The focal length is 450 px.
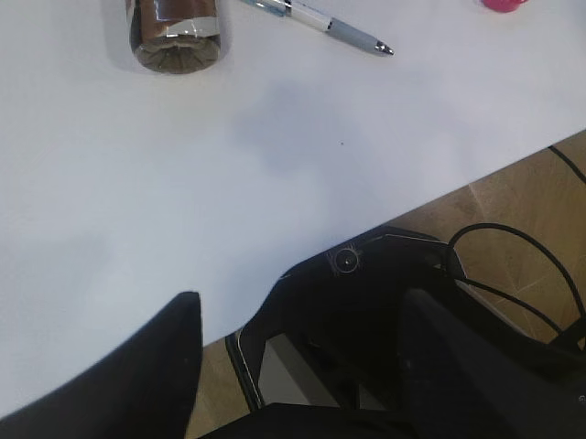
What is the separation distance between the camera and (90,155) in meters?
0.32

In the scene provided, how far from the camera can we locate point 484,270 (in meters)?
1.21

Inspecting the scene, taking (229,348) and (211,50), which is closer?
(211,50)

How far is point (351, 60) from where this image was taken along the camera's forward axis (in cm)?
35.7

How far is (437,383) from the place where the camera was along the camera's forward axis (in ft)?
0.31

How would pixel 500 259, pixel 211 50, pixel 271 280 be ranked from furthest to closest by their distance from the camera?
1. pixel 500 259
2. pixel 271 280
3. pixel 211 50

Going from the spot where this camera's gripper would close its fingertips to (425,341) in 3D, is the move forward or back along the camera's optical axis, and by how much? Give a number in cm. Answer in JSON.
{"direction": "back", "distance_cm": 2.1}

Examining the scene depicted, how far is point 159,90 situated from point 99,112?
45 millimetres

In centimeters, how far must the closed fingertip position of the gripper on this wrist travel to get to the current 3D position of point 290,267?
21.7

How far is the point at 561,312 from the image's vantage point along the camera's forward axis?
125.8cm

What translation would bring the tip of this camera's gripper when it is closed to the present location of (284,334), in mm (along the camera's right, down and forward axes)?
(-21, 234, 800)

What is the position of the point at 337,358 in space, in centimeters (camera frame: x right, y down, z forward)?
(7.0, 24.9, 72.6)

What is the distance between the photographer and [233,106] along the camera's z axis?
336 millimetres

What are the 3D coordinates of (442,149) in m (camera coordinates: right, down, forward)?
(0.121, -0.044, 0.367)

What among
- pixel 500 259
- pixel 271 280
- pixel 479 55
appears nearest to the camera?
pixel 271 280

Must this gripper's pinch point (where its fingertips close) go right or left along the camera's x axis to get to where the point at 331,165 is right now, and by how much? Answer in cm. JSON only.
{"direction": "right", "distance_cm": 2.7}

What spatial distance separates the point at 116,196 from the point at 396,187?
8.22 inches

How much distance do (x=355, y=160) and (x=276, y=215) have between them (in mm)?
76

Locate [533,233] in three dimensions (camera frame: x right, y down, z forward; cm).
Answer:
(66.7, 8.2, 126.3)

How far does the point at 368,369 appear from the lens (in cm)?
64.5

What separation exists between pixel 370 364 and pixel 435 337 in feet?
1.97

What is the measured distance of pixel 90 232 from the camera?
31.1cm

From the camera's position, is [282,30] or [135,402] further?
[282,30]

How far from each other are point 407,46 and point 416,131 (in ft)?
0.23

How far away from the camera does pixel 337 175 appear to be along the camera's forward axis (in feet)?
1.14

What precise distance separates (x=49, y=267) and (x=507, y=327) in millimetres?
543

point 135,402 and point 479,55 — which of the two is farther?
point 479,55
